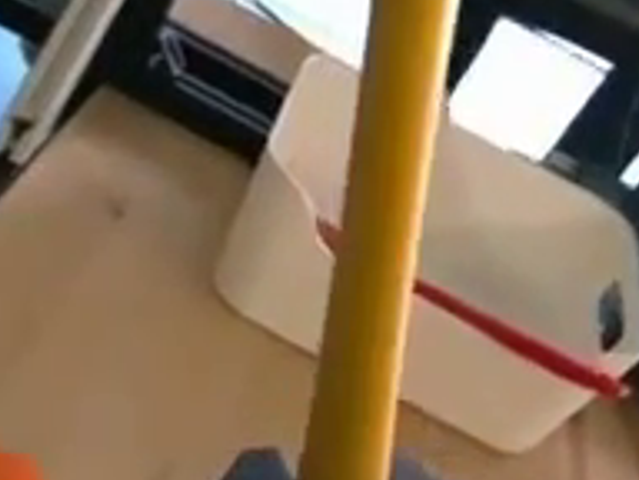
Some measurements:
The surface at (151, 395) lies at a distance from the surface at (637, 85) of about 73 centimeters.
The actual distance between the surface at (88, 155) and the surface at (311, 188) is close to 12 centimeters.
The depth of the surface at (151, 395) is 44 centimeters.
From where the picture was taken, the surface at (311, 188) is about 58 centimeters away.
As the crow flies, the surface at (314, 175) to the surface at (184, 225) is 8 centimeters.
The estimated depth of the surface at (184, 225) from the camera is 54 centimeters.
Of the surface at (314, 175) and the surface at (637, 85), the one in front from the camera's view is the surface at (314, 175).
